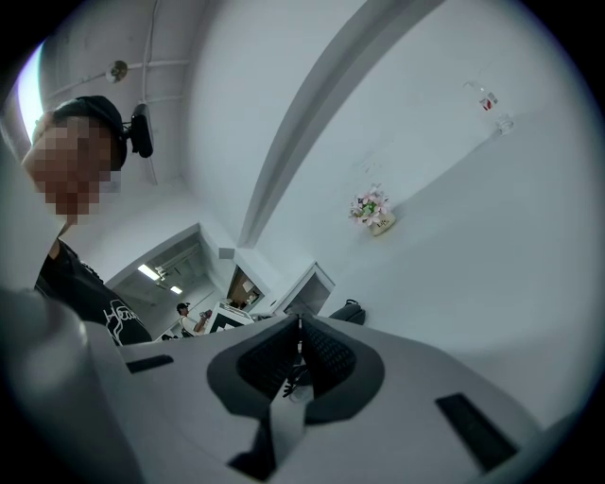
Question: how much further is the point at [264, 245] than the point at [290, 188] from the cam
Answer in millimetres.
Answer: 596 millimetres

Question: Is it the point at [370, 127] or the point at [327, 140] that's farther from the camera?
Answer: The point at [327, 140]

Question: Give the depth of the point at [282, 209] relative to the camera. Answer in millimetres.
Answer: 1136 millimetres

Question: The point at [422, 268] — depth (millimetres)?
Answer: 229 millimetres

Question: How far into the scene is the point at [232, 168], counting from the camera (millimetres)?
Answer: 1002 millimetres

Question: need distance the point at [232, 168] to the point at [290, 188]
Answer in millimetres.
Answer: 520 millimetres

